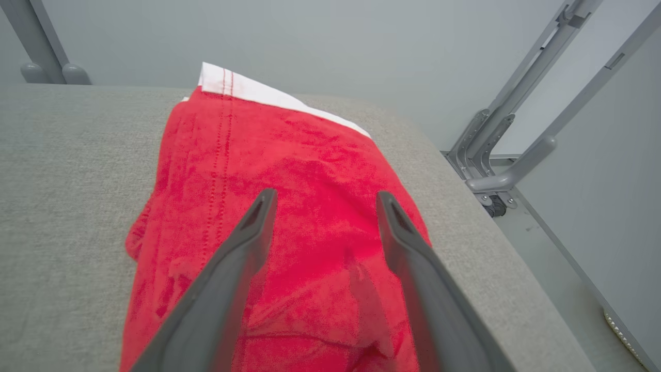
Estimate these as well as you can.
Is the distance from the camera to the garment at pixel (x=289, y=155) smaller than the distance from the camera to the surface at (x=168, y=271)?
no
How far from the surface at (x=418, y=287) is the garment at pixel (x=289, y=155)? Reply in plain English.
The distance of the garment at pixel (x=289, y=155) from the surface at (x=418, y=287) is about 3.9 inches.
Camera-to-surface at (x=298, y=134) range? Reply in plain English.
Along the camera's viewing axis, the surface at (x=298, y=134) is 6.1 inches out.
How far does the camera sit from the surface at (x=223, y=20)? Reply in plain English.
In camera coordinates, the surface at (x=223, y=20) has a depth of 17.5 inches.
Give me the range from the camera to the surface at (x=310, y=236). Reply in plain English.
The scene depth at the surface at (x=310, y=236) is 4.9 inches.
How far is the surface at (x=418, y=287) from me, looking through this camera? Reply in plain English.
The range from the camera to the surface at (x=418, y=287) is 2.7 inches.
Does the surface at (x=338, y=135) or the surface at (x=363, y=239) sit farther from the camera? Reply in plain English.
Comparing how far the surface at (x=338, y=135) and the surface at (x=363, y=239) are from the camera, the farther is the surface at (x=338, y=135).
